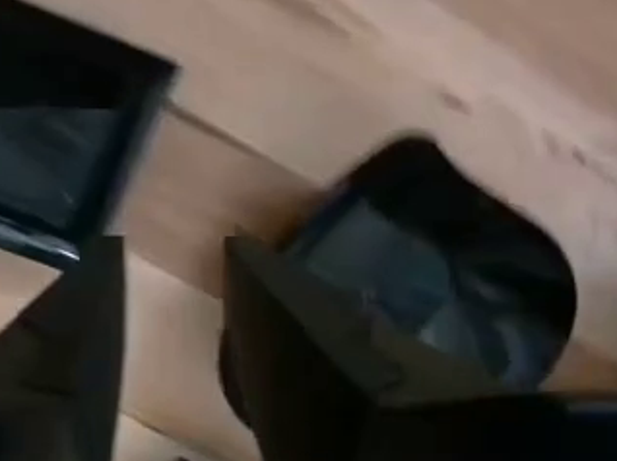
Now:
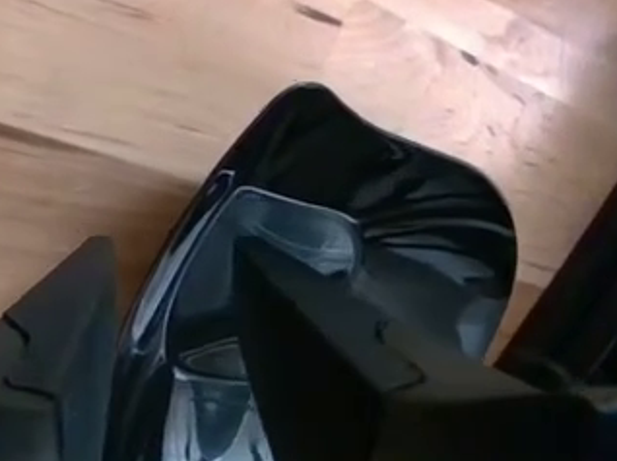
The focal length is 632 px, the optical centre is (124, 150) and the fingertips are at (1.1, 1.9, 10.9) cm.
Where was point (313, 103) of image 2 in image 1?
[421, 152]
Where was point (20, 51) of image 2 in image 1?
[245, 86]
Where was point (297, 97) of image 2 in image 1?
[410, 145]
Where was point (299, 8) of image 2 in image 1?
[439, 94]
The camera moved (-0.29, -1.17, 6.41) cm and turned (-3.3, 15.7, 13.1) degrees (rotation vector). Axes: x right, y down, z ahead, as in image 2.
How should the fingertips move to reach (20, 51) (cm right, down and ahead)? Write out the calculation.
In image 1: (245, 86)
Lens distortion: small
With the camera's turn undone = (245, 86) rotated by (3.3, -15.7, -13.1) degrees = (50, 44)
Disparity in x = 50 − 20 = 30 px
Pixels from centre = 50 − 124 = -74 px
Depth = (focal length × move right − pixels from centre × move ahead) ÷ disparity = (632 × (-0.29) − (-74) × 6.41) ÷ 30 = (-183.28 − (-474.34)) ÷ 30 = 291.06 ÷ 30 = 9.7 cm
Right of the camera = (x − centre x) × depth ÷ focal length = (20 − 124) × 9.7 ÷ 632 = -1.6 cm
Down from the camera = (y − centre y) × depth ÷ focal length = (51 − 150) × 9.7 ÷ 632 = -1.5 cm
Offset = (right, down, depth) − fingertips = (-1.6, -1.5, 9.7) − (1.1, 1.9, 10.9) = (-2.7, -3.4, -1.2) cm
Would the fingertips close on that exact spot? no
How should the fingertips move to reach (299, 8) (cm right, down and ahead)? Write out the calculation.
In image 1: (439, 94)
Lens distortion: small
With the camera's turn undone = (439, 94) rotated by (3.3, -15.7, -13.1) degrees = (225, 18)
Disparity in x = 225 − 299 = -74 px
Pixels from centre = 225 − 124 = 101 px
Depth = (focal length × move right − pixels from centre × move ahead) ÷ disparity = (632 × (-0.29) − 101 × 6.41) ÷ (-74) = (-183.28 − 647.41) ÷ (-74) = -830.69 ÷ (-74) = 11.2 cm
Right of the camera = (x − centre x) × depth ÷ focal length = (299 − 124) × 11.2 ÷ 632 = 3.1 cm
Down from the camera = (y − centre y) × depth ÷ focal length = (8 − 150) × 11.2 ÷ 632 = -2.5 cm
Offset = (right, down, depth) − fingertips = (3.1, -2.5, 11.2) − (1.1, 1.9, 10.9) = (2.0, -4.4, 0.3) cm
Would the fingertips close on that exact spot? no
